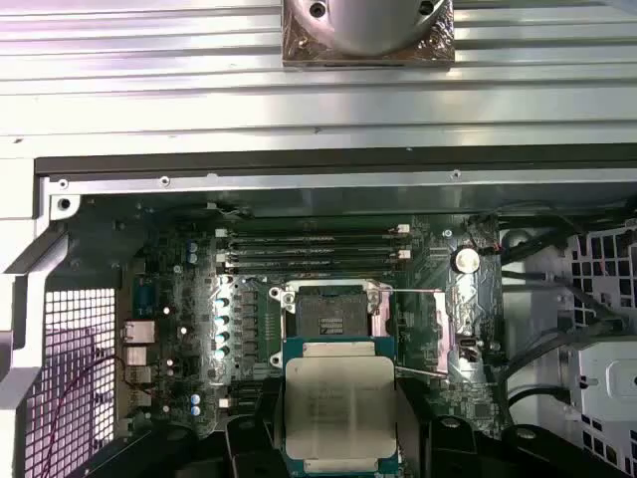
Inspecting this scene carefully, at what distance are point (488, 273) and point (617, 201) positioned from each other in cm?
11.0

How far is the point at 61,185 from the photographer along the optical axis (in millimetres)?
190

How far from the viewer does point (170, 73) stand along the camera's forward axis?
1.219 ft

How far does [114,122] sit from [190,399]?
0.259 m

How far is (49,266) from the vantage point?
202 mm

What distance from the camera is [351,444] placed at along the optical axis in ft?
0.498

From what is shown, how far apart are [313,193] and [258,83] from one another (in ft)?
0.556

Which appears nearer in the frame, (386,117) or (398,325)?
(398,325)

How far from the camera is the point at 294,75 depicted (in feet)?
1.217

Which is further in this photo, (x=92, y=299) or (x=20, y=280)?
(x=92, y=299)

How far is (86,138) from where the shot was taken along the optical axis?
36.4cm

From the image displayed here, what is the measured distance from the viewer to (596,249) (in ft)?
0.992

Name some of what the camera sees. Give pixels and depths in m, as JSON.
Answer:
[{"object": "cpu", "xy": [341, 413], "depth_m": 0.153}]

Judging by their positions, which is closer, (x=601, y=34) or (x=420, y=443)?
(x=420, y=443)

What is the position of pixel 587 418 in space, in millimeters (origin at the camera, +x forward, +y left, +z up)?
(318, -221, -143)

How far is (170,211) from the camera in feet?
0.970

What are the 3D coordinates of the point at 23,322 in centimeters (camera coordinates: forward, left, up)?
(20.0, 15.0, -4.0)

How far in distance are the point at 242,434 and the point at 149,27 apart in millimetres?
397
